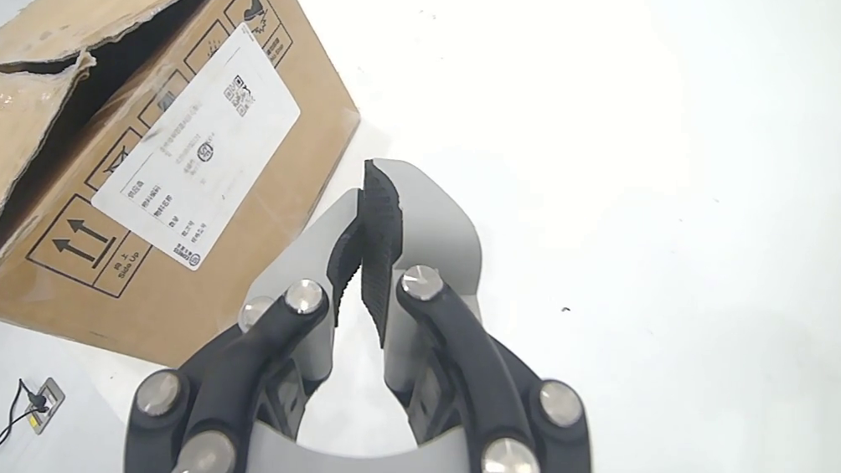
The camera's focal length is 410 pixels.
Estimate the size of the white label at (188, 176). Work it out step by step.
Real span ~ 12.5 cm
Edge pixels: (141, 237), (273, 68)
Span in pixels = sqrt((273 - 141)**2 + (237 - 68)**2) = 214 px
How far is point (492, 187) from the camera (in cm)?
27.3
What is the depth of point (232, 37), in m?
0.225
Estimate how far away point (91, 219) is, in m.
0.180
